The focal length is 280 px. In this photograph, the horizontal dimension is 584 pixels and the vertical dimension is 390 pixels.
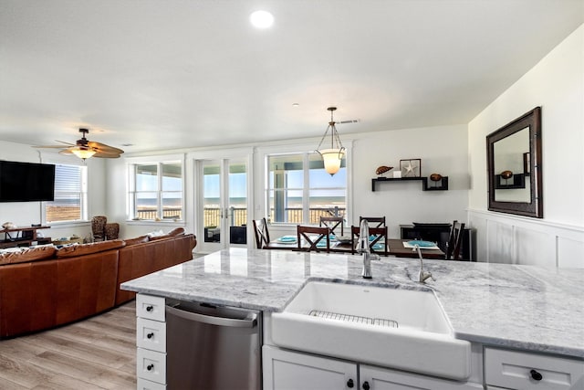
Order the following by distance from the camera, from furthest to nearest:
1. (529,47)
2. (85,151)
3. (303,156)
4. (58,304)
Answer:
(303,156)
(85,151)
(58,304)
(529,47)

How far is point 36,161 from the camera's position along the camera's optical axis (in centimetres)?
587

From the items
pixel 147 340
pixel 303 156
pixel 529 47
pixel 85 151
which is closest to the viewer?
pixel 147 340

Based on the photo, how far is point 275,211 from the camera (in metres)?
5.93

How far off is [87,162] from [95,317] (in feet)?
17.0

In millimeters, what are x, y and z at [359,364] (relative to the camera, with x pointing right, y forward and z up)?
(250, 1045, -633)

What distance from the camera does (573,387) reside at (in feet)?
2.81

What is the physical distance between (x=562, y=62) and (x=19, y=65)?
4.43 metres

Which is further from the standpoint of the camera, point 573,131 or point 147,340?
point 573,131

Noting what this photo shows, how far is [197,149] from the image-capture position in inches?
252

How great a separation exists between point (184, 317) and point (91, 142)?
396cm

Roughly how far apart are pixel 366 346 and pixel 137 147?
6650 mm

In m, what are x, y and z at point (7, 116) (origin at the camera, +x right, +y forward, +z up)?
(-3.90, 3.84, 1.08)

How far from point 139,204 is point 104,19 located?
20.0ft

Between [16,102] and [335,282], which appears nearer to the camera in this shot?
[335,282]

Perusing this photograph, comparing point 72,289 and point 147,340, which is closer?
point 147,340

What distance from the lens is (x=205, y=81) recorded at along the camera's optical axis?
2805mm

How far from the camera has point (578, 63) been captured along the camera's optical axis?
199 centimetres

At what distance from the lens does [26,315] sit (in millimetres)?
2682

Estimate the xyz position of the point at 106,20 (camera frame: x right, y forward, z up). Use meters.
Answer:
(-1.20, 1.82, 1.13)

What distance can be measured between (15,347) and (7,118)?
3207 millimetres

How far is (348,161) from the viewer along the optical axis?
528 cm

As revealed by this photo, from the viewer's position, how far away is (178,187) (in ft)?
21.9
